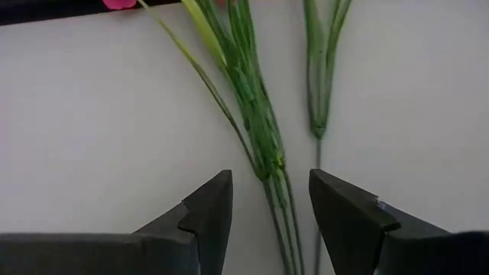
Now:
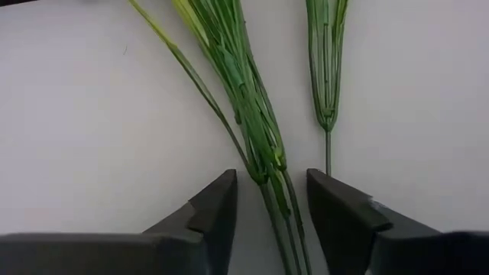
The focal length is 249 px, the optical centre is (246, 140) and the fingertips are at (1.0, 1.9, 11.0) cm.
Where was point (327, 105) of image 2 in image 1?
[319, 117]
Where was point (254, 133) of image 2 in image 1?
[260, 138]
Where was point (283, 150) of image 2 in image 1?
[283, 153]
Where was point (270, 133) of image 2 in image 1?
[273, 137]
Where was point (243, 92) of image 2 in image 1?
[253, 105]
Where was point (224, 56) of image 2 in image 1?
[239, 76]
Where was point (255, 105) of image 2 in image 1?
[262, 116]
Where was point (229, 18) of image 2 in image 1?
[244, 44]
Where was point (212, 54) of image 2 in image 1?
[229, 73]
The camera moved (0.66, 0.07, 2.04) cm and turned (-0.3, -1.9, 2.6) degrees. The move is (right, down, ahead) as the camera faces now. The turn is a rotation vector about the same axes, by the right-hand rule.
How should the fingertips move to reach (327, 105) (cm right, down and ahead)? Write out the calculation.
Same point in image 1: (319, 117)
Lens distortion: small
With the camera's turn undone = (319, 117) rotated by (0.3, 1.9, -2.6) degrees = (327, 112)
Disparity in y = 112 - 105 = 7 px, too small to triangulate
Depth by eye ≈ 10.9 cm
Right of the camera = (x - centre x) × depth / focal length = (327 - 246) × 10.9 / 249 = 3.5 cm
Down from the camera = (y - centre y) × depth / focal length = (105 - 140) × 10.9 / 249 = -1.5 cm
Offset = (right, down, depth) - fingertips = (3.5, -1.5, 10.9) - (1.0, 1.9, 11.0) = (2.5, -3.4, -0.1) cm
Would the fingertips close on that exact spot? no
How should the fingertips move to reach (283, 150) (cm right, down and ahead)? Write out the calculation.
Same point in image 1: (283, 153)
Lens distortion: small
With the camera's turn undone = (283, 153) rotated by (0.3, 1.9, -2.6) degrees = (292, 150)
Disparity in x = 292 - 283 = 9 px, too small to triangulate
Depth by eye ≈ 10.3 cm
Right of the camera = (x - centre x) × depth / focal length = (283 - 246) × 10.3 / 249 = 1.5 cm
Down from the camera = (y - centre y) × depth / focal length = (150 - 140) × 10.3 / 249 = 0.4 cm
Offset = (right, down, depth) - fingertips = (1.5, 0.4, 10.3) - (1.0, 1.9, 11.0) = (0.5, -1.5, -0.7) cm
Would the fingertips close on that exact spot? maybe
